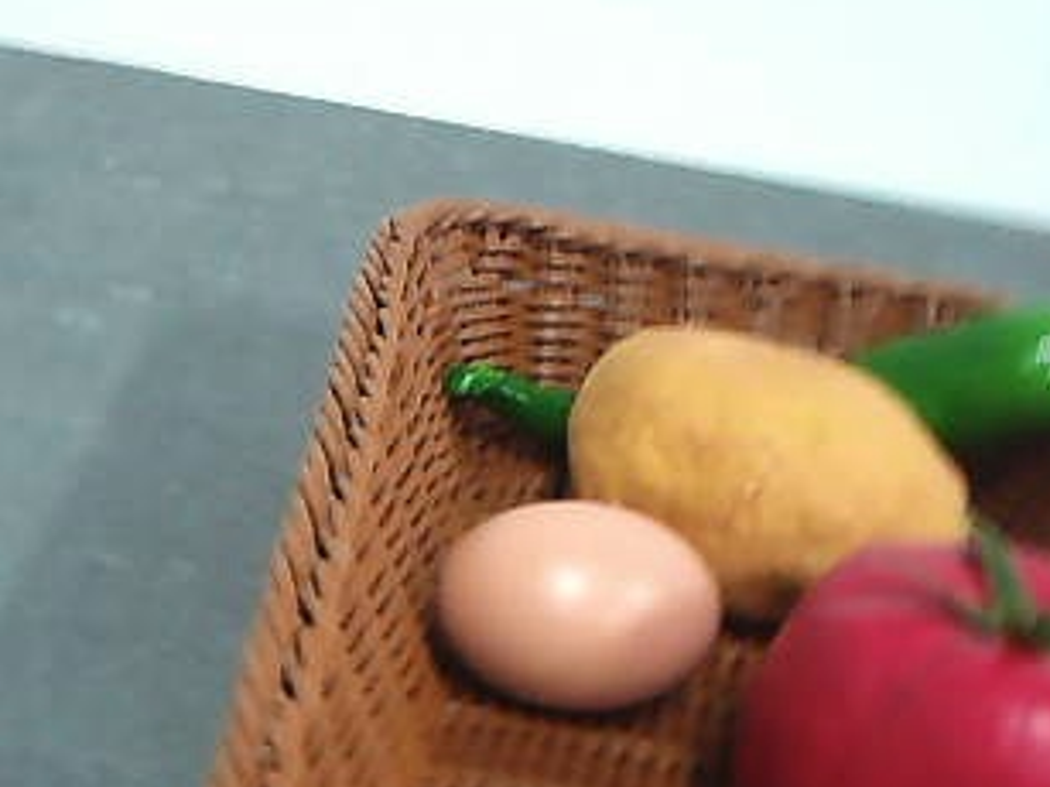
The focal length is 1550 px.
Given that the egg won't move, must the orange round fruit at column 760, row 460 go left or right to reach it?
left

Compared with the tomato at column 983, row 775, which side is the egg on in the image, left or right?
left

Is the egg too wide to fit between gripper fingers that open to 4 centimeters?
yes

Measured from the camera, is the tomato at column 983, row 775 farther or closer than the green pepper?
closer

